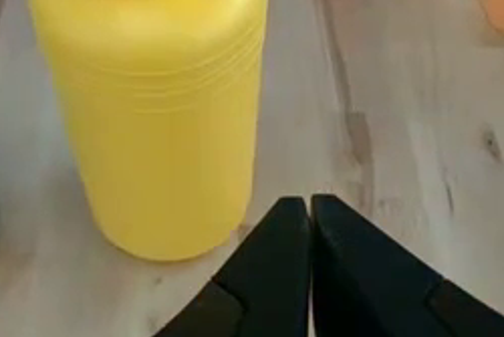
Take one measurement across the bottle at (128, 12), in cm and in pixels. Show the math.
Physical size: about 7.0 cm
Edges: (31, 12), (267, 12)
Size in the image = 267 - 31 = 236 px
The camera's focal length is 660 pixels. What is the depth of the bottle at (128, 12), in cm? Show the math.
Depth = focal length * physical size / size in the image = 660 * 7.0 / 236 = 19.6 cm
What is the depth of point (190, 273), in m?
0.279
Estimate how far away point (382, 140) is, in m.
0.327
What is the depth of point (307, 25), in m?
0.375
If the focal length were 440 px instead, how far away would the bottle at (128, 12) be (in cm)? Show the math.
Depth = focal length * physical size / size in the image = 440 * 7.0 / 236 = 13.1 cm
